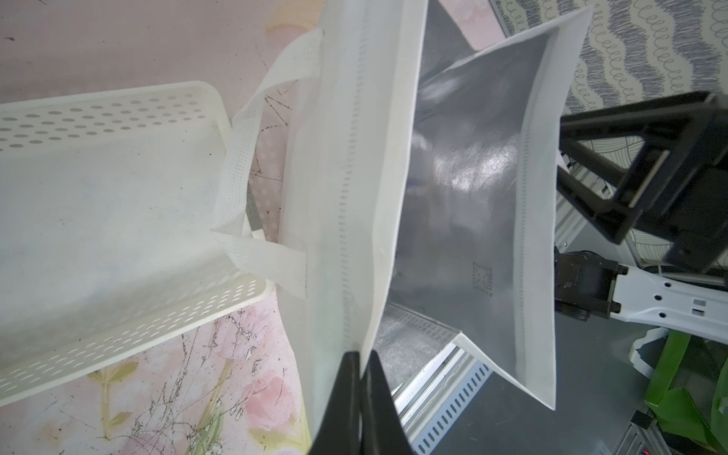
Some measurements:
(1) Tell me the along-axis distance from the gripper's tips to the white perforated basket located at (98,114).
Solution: 19.9 centimetres
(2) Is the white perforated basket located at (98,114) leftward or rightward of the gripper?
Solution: left
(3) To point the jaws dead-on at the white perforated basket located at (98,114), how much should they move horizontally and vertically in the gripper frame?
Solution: left: 25.0 centimetres, up: 6.3 centimetres
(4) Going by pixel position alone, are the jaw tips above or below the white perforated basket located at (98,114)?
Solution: below
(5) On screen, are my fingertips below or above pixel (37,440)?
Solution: above
